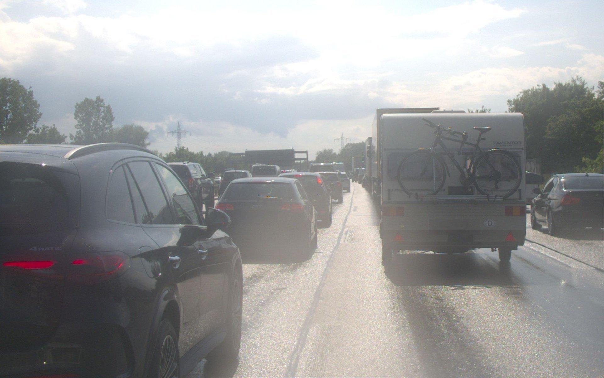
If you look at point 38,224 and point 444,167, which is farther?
point 444,167

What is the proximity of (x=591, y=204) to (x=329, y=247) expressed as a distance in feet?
20.3

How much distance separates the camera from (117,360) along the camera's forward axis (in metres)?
4.77

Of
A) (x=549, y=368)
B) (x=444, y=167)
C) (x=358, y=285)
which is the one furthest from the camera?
(x=444, y=167)

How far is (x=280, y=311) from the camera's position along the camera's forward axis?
37.8ft

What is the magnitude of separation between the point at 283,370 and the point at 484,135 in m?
8.50

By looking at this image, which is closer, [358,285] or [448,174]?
[358,285]

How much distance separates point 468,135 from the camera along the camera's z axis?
15.9 m

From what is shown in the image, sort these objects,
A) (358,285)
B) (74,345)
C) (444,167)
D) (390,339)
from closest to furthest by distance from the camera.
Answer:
(74,345) → (390,339) → (358,285) → (444,167)

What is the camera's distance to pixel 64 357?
15.0ft

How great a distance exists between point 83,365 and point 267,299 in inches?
314

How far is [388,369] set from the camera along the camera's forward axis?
8318 mm

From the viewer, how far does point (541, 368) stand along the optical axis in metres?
8.29

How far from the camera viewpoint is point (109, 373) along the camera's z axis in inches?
181

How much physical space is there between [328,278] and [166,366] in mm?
9901

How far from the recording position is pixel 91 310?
4672 millimetres

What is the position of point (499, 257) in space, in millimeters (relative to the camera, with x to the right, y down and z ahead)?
(2918, 1055, 15763)

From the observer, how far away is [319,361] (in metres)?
8.64

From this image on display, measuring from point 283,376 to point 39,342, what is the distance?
11.8 feet

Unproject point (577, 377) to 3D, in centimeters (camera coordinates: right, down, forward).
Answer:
(201, 138, 782)

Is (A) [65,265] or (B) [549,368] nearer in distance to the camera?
(A) [65,265]

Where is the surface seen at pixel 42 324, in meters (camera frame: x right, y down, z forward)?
(-1.11, 0.60, 4.66)

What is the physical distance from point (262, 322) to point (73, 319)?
631cm
